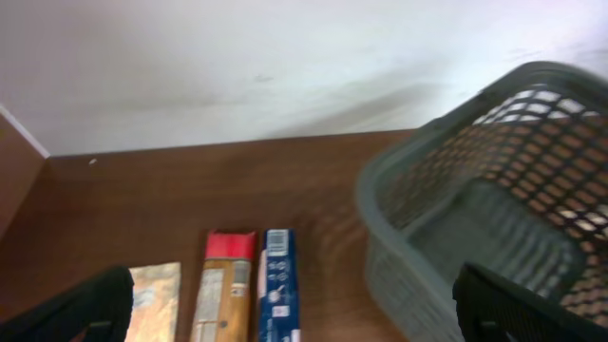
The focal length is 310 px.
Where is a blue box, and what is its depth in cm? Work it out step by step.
Position in the image: (277, 278)
Edges: (258, 285), (296, 285)
Size in the image = 296 - 258 = 38 px
Actual size ≈ 5.7 cm
Depth = focal length · actual size / size in the image = 310 · 5.7 / 38 = 46.5 cm
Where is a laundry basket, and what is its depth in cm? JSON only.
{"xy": [484, 194], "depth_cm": 62.2}
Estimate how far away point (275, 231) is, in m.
0.515
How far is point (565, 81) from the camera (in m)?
0.456
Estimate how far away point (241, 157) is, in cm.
71.7
